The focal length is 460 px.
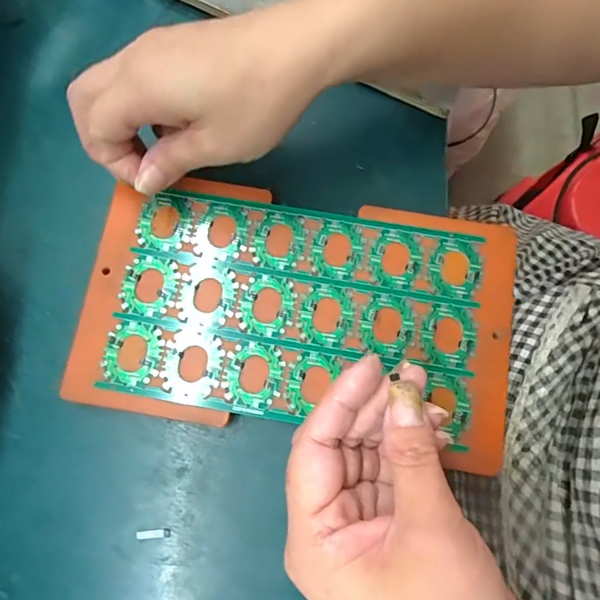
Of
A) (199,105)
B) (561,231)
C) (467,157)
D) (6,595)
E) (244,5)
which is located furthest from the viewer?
(467,157)

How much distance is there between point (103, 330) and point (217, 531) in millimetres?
126

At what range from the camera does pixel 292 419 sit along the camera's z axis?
0.25 m

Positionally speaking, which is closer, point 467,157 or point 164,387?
point 164,387

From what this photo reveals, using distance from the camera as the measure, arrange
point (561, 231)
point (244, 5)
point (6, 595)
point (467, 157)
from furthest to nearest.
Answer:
1. point (467, 157)
2. point (561, 231)
3. point (244, 5)
4. point (6, 595)

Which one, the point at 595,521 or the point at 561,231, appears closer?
the point at 595,521

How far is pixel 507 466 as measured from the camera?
0.926 ft

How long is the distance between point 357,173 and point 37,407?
23.6cm

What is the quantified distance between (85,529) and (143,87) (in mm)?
226

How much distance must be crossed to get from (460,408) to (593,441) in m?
0.06

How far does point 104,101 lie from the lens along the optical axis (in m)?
0.21

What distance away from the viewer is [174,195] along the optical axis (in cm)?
27.5

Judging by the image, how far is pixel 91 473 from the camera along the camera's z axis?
0.843 ft

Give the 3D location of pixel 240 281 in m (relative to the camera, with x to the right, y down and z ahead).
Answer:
(-0.034, -0.010, 0.264)

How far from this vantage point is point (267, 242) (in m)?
0.27

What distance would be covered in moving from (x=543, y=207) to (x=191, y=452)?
0.64m

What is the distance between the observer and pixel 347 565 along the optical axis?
15.9 cm

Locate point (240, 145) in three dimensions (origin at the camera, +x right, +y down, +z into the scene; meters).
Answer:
(-0.028, -0.072, 0.217)

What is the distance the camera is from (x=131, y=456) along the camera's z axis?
0.26 m

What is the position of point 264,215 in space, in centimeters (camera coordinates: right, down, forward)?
(-2.1, -5.0, 27.3)

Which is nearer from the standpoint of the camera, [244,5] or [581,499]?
[581,499]

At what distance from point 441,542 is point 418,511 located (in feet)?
0.04

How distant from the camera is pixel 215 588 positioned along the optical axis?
0.799 ft
